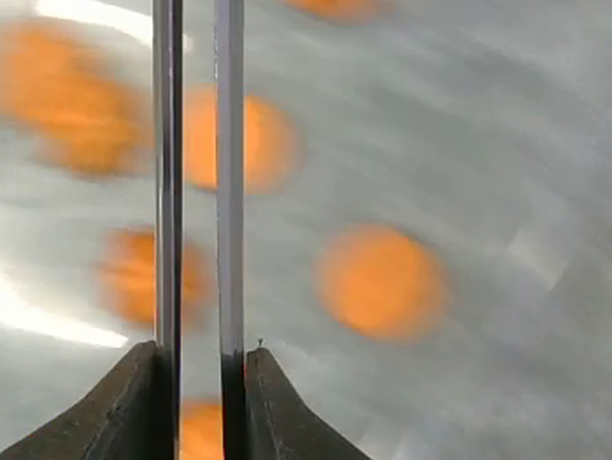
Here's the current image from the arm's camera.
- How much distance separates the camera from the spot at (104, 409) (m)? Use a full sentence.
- The distance from the camera to the spot at (104, 409) comes out to 0.100m.
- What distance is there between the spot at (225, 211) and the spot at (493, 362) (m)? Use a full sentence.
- The spot at (225, 211) and the spot at (493, 362) are 0.125m apart.
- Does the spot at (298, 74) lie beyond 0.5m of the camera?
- nope
